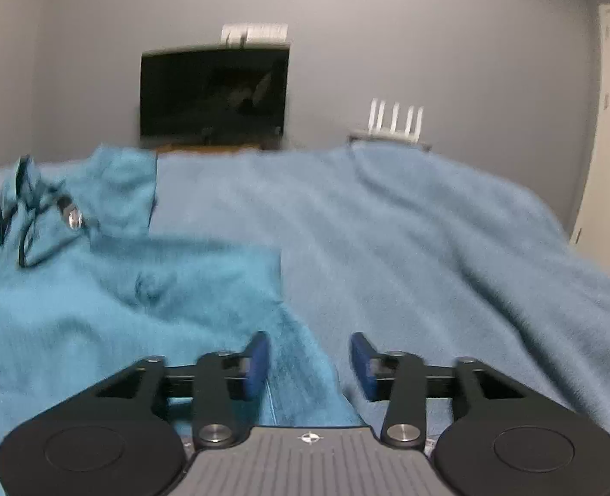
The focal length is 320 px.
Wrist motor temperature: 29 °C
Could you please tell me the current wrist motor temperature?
29 °C
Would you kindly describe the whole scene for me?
This is an indoor room with grey walls, where a teal garment and a large blue-grey cloth fill much of the view. A dark TV and a white device with four upright antennas stand in the background. A black and grey gripper is visible along the bottom edge.
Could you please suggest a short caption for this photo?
Blue fabrics in a grey-walled room
the white router located at (395, 118) further from lens than the surface at (408, 403)
Yes
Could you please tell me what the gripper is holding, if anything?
The gripper doesn't appear to be holding anything, as its jaws are open.
Give the 3D distance separating the surface at (432, 107) and the white router located at (395, 118). Reply in plain English.
Just about 0.8 feet.
